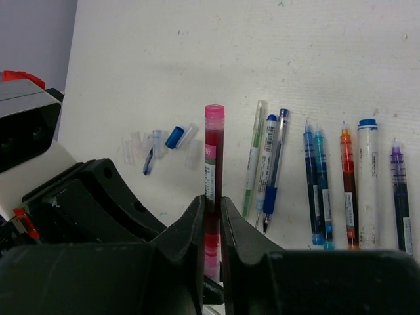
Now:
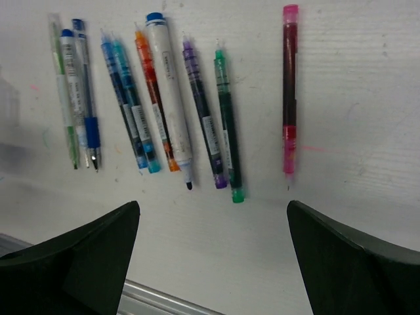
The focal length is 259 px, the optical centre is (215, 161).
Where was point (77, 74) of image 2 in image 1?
[271, 150]
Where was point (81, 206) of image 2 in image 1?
hidden
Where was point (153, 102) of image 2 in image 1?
[347, 191]
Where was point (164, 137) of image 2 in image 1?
[351, 224]
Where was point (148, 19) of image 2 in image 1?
[364, 123]
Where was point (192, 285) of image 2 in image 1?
out of view
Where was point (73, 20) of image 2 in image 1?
[281, 109]
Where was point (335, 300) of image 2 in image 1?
on the gripper
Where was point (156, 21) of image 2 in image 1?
[372, 126]
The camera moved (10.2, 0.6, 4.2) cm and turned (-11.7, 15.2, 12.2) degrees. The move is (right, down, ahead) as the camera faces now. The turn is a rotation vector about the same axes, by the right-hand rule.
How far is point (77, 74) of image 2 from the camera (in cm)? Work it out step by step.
Same point in image 1: (271, 150)
Lens distortion: small
Corrected for the turn = (271, 150) rotated by (11.7, -15.2, -12.2) degrees = (193, 92)
Disparity in x = 193 - 77 = 116 px
Pixels from centre = 193 - 215 = -22 px
Depth = (focal length * move right - pixels from centre * move ahead) / disparity = (259 * 10.2 - (-22) * 4.2) / 116 = (2641.8 - (-92.4)) / 116 = 2734.2 / 116 = 23.6 cm
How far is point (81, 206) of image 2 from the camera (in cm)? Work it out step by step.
Same point in image 1: hidden, so can't triangulate
Estimated depth ≈ 28.0 cm
